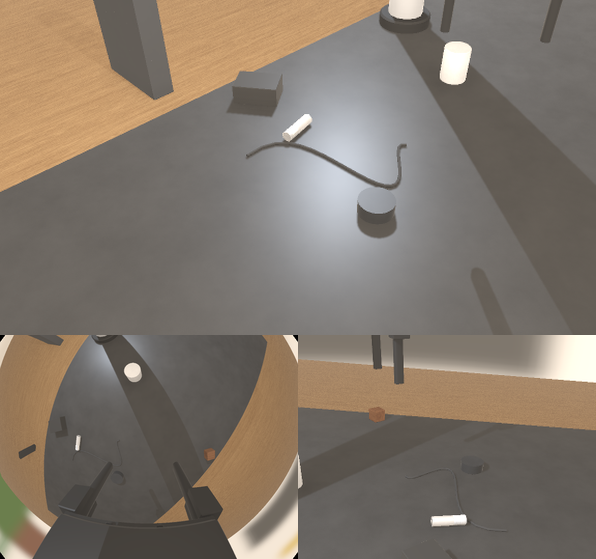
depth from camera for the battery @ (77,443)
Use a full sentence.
The depth of the battery @ (77,443) is 31.7 centimeters.
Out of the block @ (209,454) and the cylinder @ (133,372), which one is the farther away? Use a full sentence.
Ranking the block @ (209,454) and the cylinder @ (133,372) by depth, the farther comes out as the block.
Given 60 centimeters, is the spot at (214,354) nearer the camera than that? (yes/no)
Yes
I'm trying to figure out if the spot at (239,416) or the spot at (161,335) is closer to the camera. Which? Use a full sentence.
Looking at the spot at (239,416) and the spot at (161,335), what sits nearer the lens is the spot at (161,335).
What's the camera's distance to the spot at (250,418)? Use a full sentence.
The spot at (250,418) has a depth from the camera of 107.4 centimeters.
